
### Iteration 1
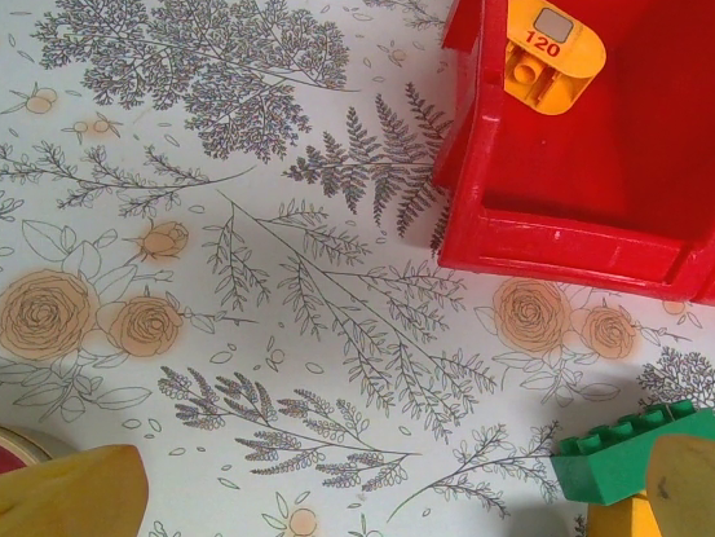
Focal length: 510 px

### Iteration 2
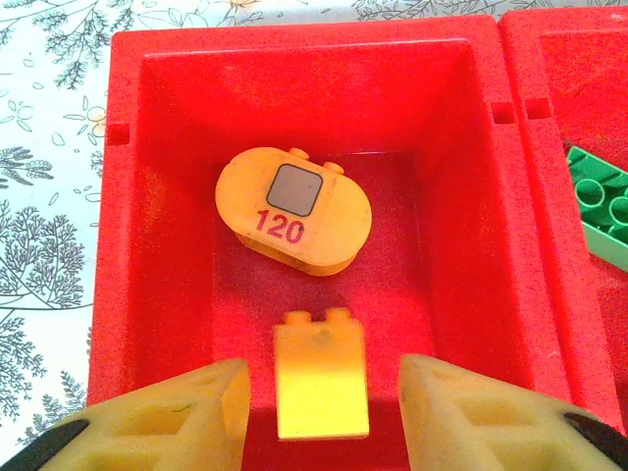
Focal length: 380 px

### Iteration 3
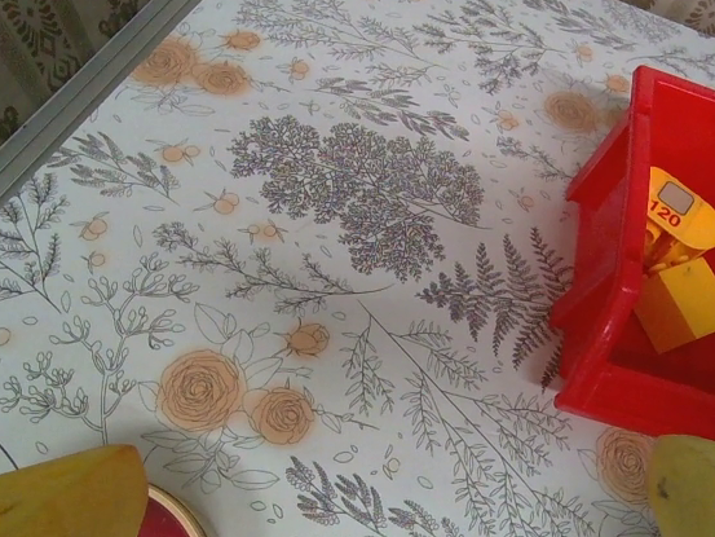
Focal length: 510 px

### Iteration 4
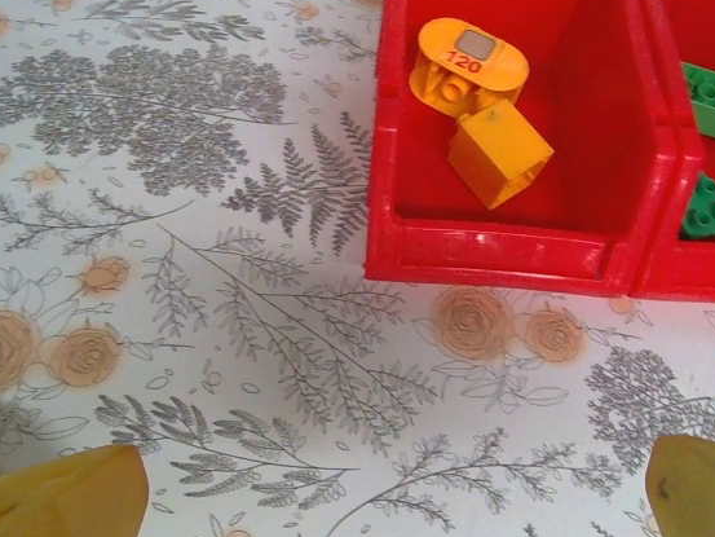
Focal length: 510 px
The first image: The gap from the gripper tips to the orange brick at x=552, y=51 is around 238 mm.
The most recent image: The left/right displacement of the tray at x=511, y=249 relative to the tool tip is 52 mm right.
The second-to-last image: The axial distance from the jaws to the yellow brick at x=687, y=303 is 158 mm.
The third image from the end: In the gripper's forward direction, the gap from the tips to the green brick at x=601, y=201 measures 83 mm.
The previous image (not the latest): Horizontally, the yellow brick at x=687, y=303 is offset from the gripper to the right.
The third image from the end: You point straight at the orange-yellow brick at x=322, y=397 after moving 0 mm left and 29 mm down.
